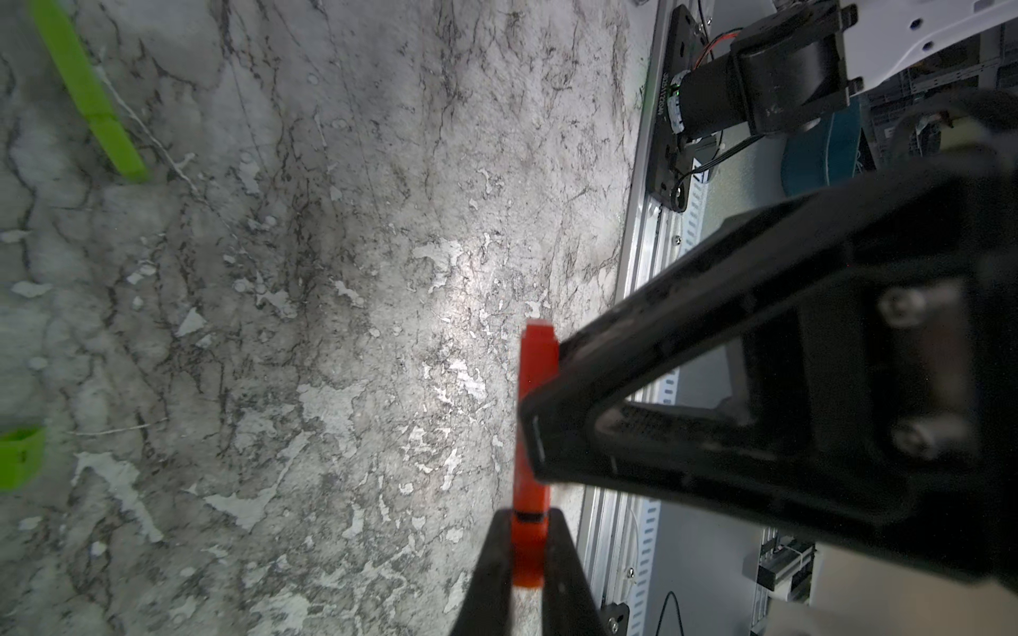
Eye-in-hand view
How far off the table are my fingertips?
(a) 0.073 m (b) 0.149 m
b
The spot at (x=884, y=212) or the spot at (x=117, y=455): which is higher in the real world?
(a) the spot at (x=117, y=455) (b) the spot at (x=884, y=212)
b
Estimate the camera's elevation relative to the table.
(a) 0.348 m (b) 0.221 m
b
